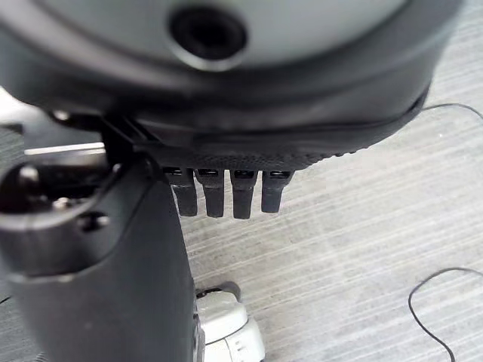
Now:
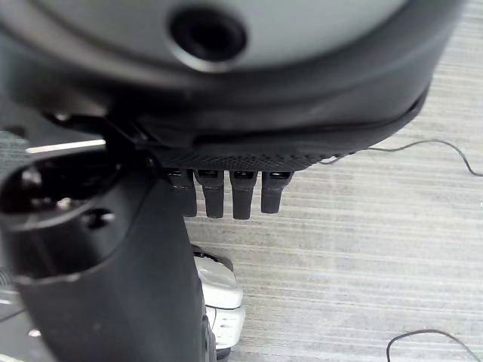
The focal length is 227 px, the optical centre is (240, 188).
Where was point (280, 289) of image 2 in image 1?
[290, 291]
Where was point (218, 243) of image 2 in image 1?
[215, 271]
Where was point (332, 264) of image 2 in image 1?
[328, 246]
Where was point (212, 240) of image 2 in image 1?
[208, 270]
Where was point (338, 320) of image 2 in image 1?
[354, 296]
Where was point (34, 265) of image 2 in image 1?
on the gripper
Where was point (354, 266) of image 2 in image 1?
[348, 240]
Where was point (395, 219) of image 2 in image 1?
[367, 181]
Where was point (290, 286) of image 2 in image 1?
[298, 284]
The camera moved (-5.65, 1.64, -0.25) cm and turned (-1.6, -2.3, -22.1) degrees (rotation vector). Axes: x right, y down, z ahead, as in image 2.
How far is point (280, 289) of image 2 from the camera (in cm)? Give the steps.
Same point in image 1: (290, 291)
Lens distortion: small
Without the rotation = (290, 291) rotated by (1.6, 2.3, 22.1) degrees = (258, 297)
Parallax in x = 258 − 280 = -22 px
Pixels from centre = 258 − 240 = 18 px
Depth = (focal length × move right − pixels from centre × move ahead) ÷ parallax = (227 × (-5.65) − 18 × (-0.25)) ÷ (-22) = (-1282.55 − (-4.5)) ÷ (-22) = -1278.05 ÷ (-22) = 58.1 cm
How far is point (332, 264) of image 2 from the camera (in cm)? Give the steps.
Same point in image 1: (328, 246)
Lens distortion: small
Without the rotation = (328, 246) rotated by (1.6, 2.3, 22.1) degrees = (310, 271)
Parallax in x = 310 − 332 = -22 px
Pixels from centre = 310 − 240 = 70 px
Depth = (focal length × move right − pixels from centre × move ahead) ÷ parallax = (227 × (-5.65) − 70 × (-0.25)) ÷ (-22) = (-1282.55 − (-17.5)) ÷ (-22) = -1265.05 ÷ (-22) = 57.5 cm
